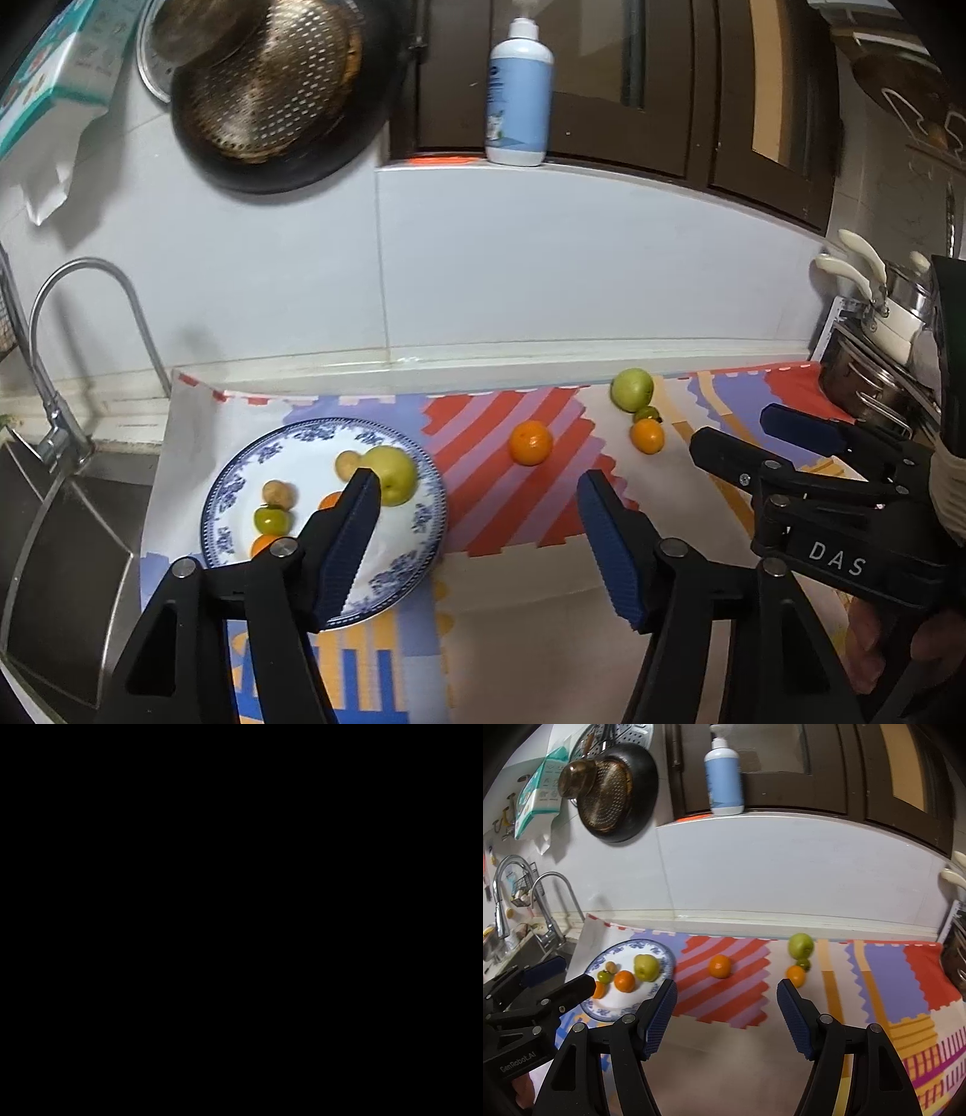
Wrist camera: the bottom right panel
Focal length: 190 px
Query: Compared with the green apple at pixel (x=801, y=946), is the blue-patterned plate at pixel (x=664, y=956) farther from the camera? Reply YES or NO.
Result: YES
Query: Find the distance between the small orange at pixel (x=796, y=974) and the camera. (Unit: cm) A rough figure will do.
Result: roughly 27 centimeters
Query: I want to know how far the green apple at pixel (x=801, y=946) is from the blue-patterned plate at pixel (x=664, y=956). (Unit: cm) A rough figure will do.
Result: roughly 26 centimeters
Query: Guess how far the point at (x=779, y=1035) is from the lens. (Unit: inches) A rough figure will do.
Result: roughly 9 inches
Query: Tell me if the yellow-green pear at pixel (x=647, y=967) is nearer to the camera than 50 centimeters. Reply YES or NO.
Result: YES
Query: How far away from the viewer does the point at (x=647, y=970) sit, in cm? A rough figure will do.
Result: roughly 29 centimeters
